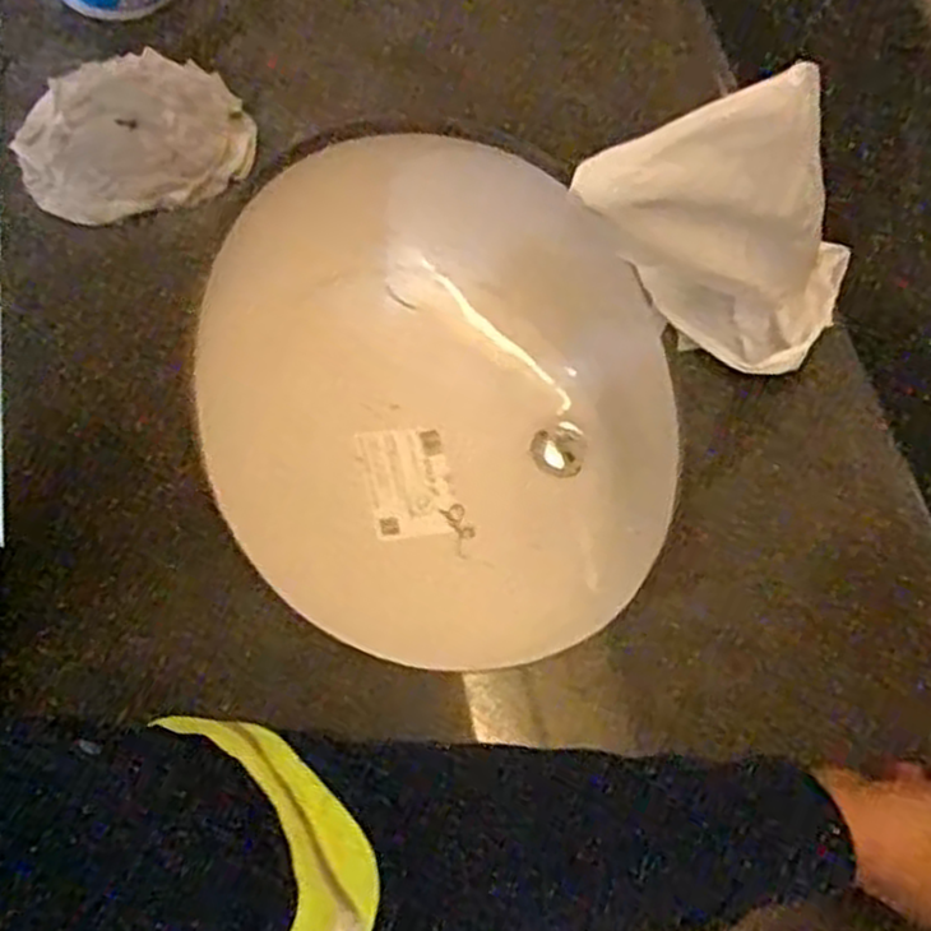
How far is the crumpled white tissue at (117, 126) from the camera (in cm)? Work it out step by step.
Opposite edges: (9, 144), (256, 144)
Actual size ≈ 19.1 cm
Apparent size = 256 − 9 = 247 px
Focal length ≈ 980 px
Depth = focal length × actual size / apparent size = 980 × 19.1 / 247 = 75.8 cm
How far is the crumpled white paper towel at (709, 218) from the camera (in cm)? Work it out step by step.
Opposite edges: (687, 113), (800, 365)
Actual size ≈ 17.0 cm
Apparent size = √((800 − 687)² + (365 − 113)²) = 276 px
Depth = focal length × actual size / apparent size = 980 × 17.0 / 276 = 60.4 cm
